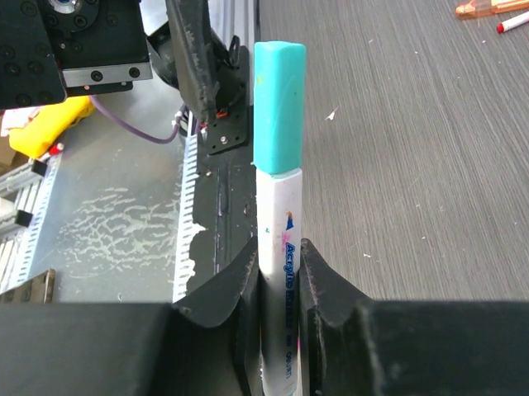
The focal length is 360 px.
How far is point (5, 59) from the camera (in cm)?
17.0
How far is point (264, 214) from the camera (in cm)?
9.6
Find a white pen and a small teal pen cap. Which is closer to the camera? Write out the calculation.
White pen: at (522, 21), depth ≈ 38.0 cm
Small teal pen cap: at (278, 57), depth ≈ 7.7 cm
Depths: 7.7 < 38.0
Closer: small teal pen cap
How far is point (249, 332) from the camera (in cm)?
8.4
